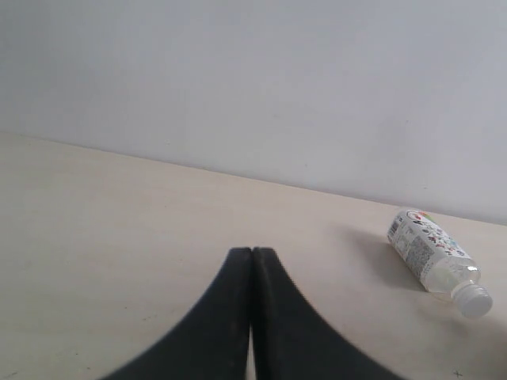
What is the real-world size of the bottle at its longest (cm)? 17
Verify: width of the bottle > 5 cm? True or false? True.
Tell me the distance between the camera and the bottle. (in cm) 49
